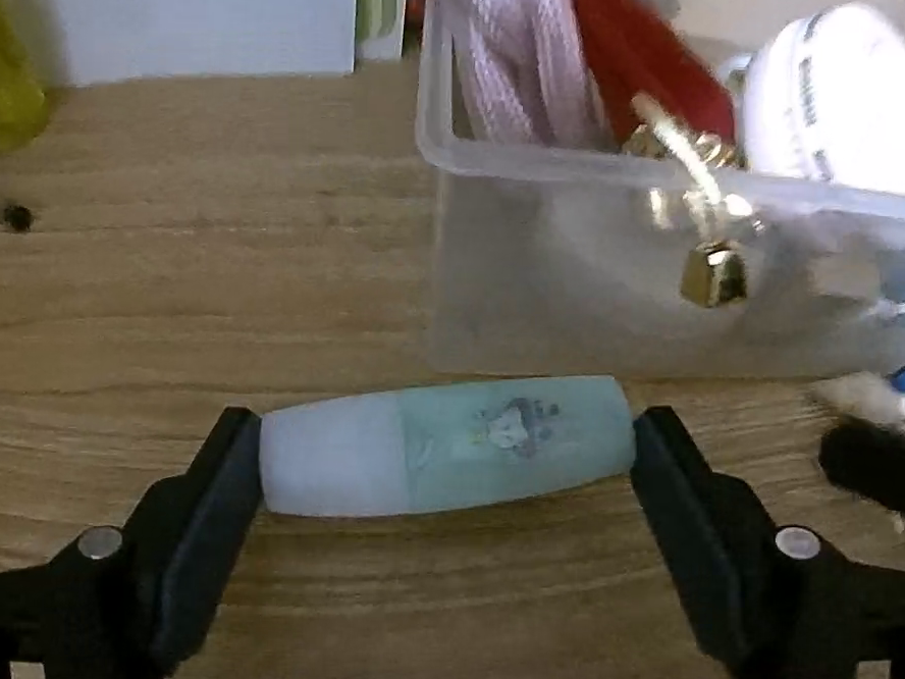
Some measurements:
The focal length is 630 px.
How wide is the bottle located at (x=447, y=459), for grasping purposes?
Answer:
roughly 0.9 inches
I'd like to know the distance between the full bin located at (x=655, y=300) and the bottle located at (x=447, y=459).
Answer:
~2.2 inches
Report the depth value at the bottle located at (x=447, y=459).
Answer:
It's about 4.2 inches away.
